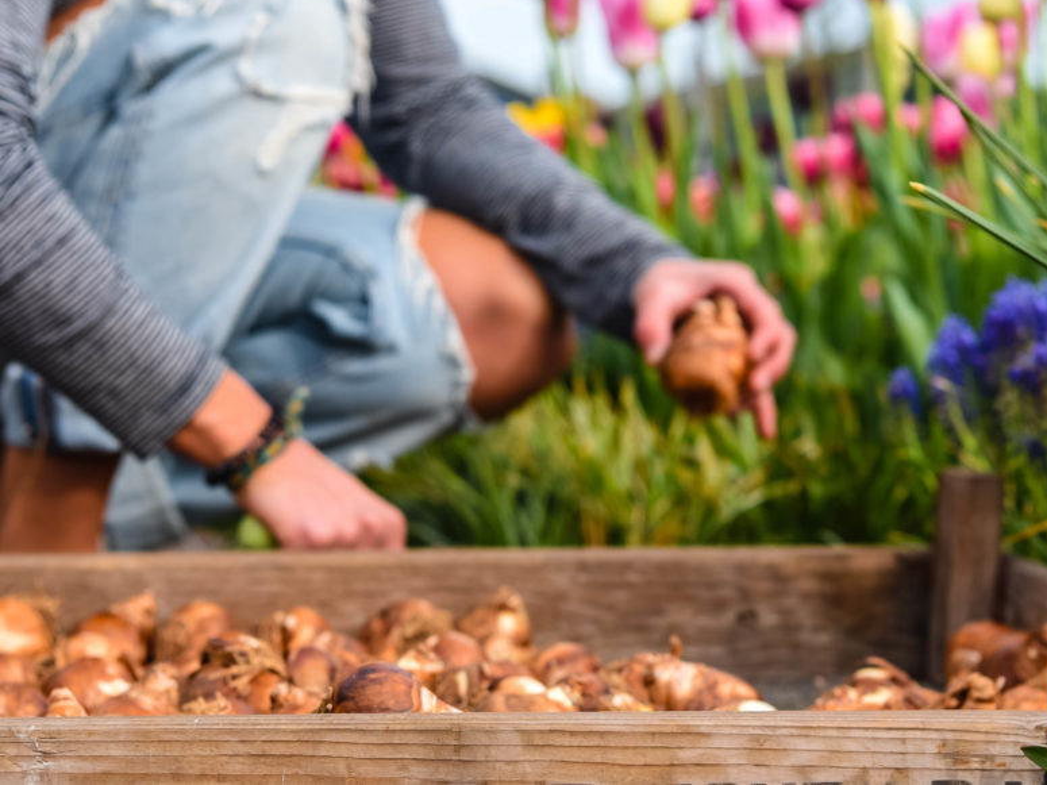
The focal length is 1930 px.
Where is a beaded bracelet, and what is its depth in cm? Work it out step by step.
Pixel: (262, 445)
Opposite edges: (212, 485), (305, 400)
Span in pixels = sqrt((305 - 212)**2 + (485 - 400)**2) = 126 px
Physical span ~ 7.2 cm
Distance = focal length * physical span / span in pixels = 1930 * 7.2 / 126 = 110.3 cm
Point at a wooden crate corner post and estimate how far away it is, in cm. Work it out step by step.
Pixel: (963, 557)
Opposite edges: (940, 678), (977, 472)
Span in pixels = sqrt((977 - 940)**2 + (678 - 472)**2) = 209 px
Physical span ~ 12.1 cm
Distance = focal length * physical span / span in pixels = 1930 * 12.1 / 209 = 111.7 cm
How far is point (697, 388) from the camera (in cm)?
115.9
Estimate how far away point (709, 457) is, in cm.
151.4
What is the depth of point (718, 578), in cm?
113.2
